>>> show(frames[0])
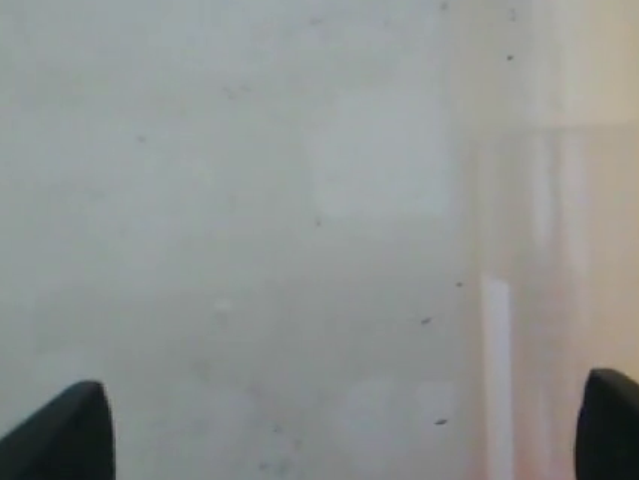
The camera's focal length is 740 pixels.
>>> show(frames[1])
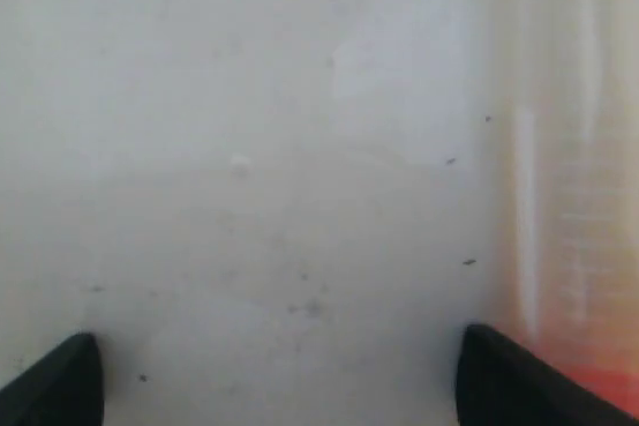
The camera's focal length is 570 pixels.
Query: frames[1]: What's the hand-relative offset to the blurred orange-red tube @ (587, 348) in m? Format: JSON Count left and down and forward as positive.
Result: {"left_m": -0.062, "down_m": -0.007, "forward_m": -0.003}
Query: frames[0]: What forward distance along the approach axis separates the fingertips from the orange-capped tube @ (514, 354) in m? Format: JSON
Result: {"result_m": 0.035}
